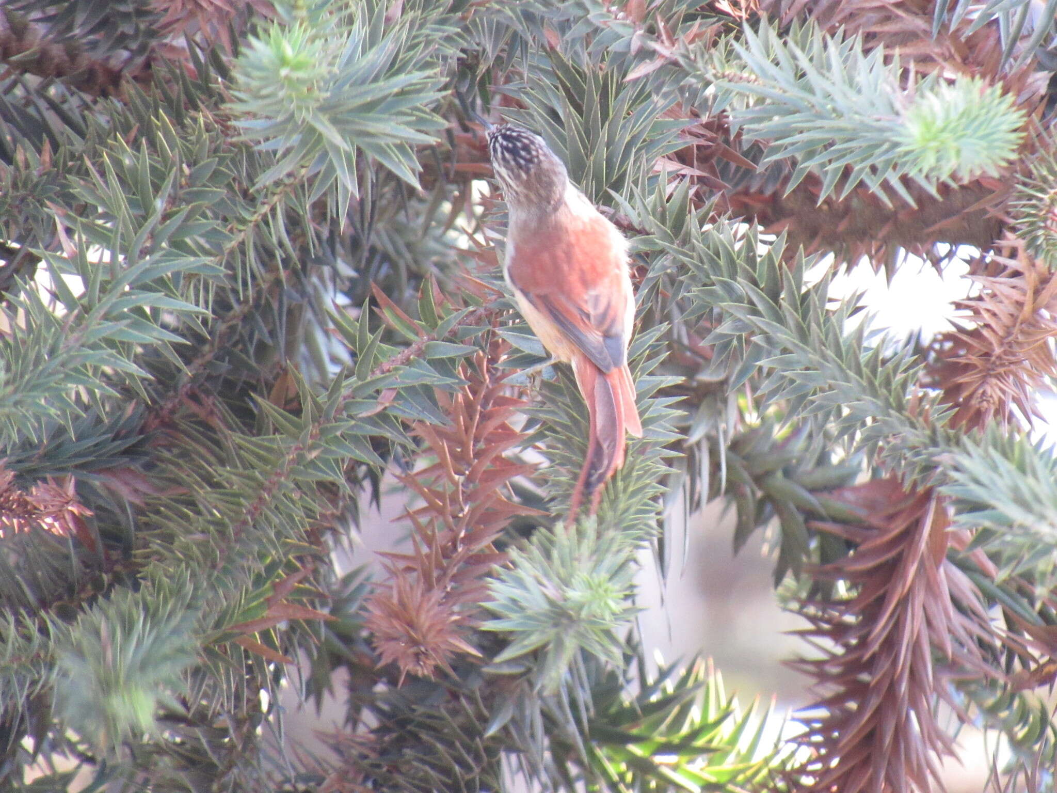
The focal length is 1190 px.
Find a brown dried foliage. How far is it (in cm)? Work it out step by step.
Position in the image: (452, 522)
Endpoints: (408, 671), (503, 342)
Size in the image = √((503 − 408)² + (671 − 342)²) = 342 px
Actual size ≈ 11.7 cm
Distance from the camera = focal length × actual size / size in the image = 1190 × 11.7 / 342 = 40.7 cm
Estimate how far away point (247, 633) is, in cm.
39.7
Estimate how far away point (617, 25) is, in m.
0.393
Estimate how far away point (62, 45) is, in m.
0.446
